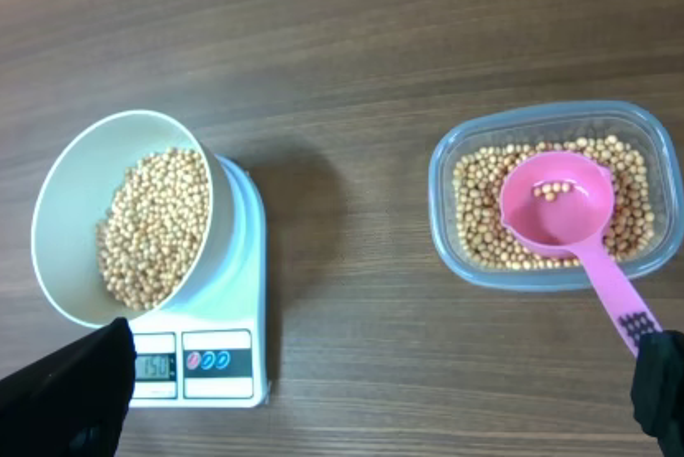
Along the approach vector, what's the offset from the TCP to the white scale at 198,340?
Roughly 272 mm ahead of the tips.

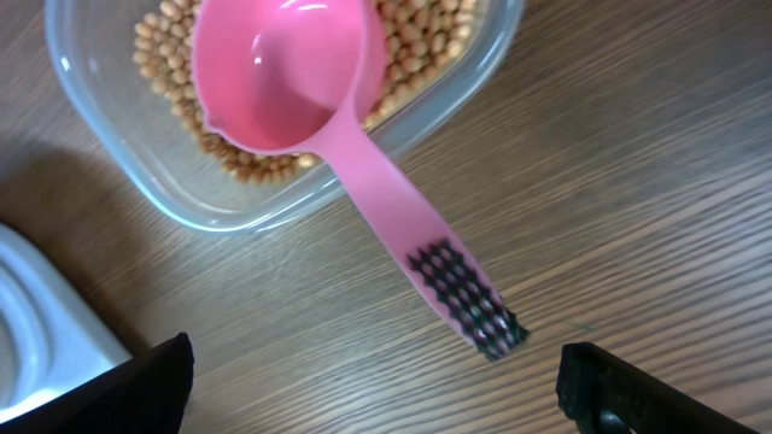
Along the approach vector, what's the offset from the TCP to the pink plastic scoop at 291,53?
Roughly 106 mm ahead of the tips.

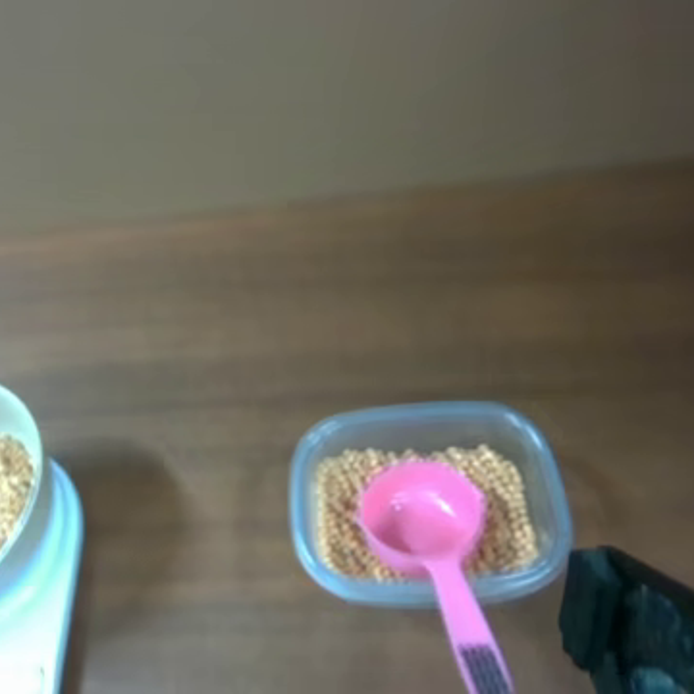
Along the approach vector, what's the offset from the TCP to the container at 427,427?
Roughly 285 mm ahead of the tips.

